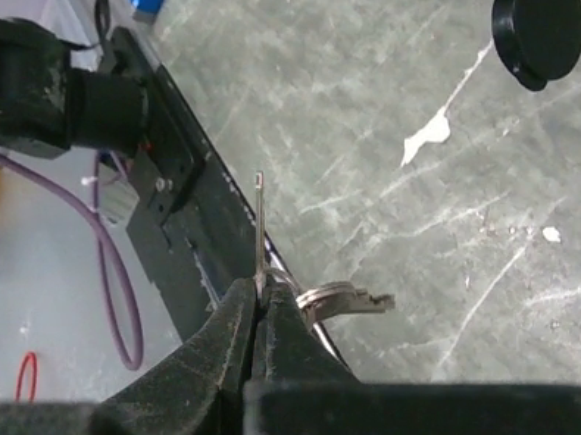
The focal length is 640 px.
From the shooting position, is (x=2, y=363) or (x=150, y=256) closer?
(x=150, y=256)

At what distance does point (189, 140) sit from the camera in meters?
0.486

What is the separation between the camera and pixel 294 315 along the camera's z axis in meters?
0.117

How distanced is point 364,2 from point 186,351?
307mm

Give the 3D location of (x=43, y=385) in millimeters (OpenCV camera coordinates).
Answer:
(-263, 179, 677)

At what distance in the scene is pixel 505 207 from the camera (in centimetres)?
28.9

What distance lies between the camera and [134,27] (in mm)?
570

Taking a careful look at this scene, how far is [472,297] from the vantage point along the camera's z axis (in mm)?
299

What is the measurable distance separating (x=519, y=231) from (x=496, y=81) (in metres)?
0.071

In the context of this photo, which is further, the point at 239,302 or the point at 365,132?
the point at 365,132

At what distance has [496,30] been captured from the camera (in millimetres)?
125

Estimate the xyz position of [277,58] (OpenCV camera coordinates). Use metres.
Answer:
(-0.009, -0.105, 0.419)

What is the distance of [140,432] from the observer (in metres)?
0.040

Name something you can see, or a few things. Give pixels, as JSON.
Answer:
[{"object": "thin metal key", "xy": [259, 234]}]

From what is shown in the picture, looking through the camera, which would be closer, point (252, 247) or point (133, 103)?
point (252, 247)

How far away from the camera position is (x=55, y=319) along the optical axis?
2.181 feet

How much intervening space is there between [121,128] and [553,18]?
42.3 cm

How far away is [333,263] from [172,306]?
16.9 cm
